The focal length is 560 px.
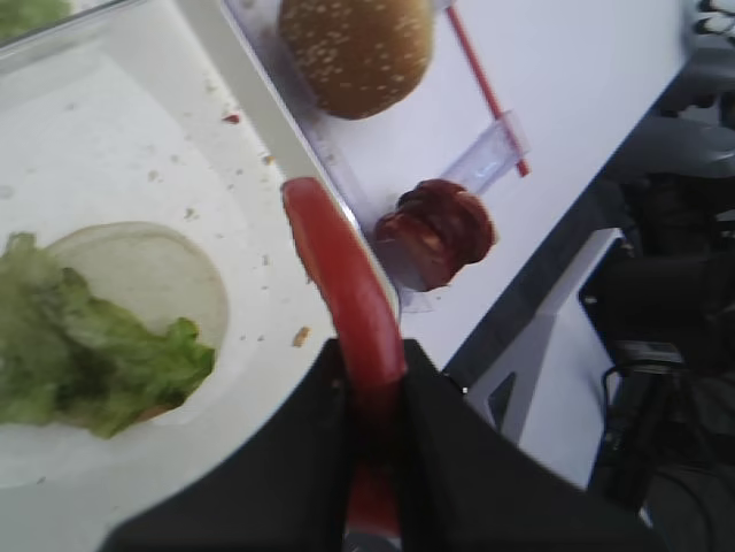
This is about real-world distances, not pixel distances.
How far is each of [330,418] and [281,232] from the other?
24.0 cm

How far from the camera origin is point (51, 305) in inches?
8.53

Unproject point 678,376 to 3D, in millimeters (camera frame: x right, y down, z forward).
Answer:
(243, 100, 446)

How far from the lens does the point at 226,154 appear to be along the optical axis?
30.1 centimetres

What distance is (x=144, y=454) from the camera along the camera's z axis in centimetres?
26.7

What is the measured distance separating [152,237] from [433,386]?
8.05 inches

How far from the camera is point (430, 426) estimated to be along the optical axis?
0.081 m

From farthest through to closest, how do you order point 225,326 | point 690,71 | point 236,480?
point 690,71
point 225,326
point 236,480

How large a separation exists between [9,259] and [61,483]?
9.9 centimetres

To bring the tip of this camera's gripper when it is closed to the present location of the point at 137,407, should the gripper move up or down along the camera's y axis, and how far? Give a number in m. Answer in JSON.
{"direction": "down", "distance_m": 0.039}

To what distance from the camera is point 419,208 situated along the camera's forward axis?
32.2 cm

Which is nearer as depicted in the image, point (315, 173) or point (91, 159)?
point (91, 159)

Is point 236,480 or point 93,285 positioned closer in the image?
point 236,480

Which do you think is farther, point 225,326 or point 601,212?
point 601,212

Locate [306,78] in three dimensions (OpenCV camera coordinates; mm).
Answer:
(-33, -88, 293)

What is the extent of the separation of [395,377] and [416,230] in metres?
0.216

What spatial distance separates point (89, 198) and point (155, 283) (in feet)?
0.159

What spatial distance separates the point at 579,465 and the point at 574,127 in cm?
30.1

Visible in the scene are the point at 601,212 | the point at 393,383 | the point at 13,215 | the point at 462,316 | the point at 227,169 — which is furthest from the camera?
the point at 601,212

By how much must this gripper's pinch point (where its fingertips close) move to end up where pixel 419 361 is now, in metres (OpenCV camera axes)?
(0.008, -0.007, -0.017)

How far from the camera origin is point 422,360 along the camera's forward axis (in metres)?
0.105

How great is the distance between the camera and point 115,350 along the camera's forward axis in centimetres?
22.3

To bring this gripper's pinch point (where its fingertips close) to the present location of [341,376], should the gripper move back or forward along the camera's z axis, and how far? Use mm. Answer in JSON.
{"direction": "back", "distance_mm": 22}

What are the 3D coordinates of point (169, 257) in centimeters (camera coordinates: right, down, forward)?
(-9.4, 0.4, 26.6)

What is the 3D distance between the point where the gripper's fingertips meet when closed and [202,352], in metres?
0.160

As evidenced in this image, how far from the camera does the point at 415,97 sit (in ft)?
1.279

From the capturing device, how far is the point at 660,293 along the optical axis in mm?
422
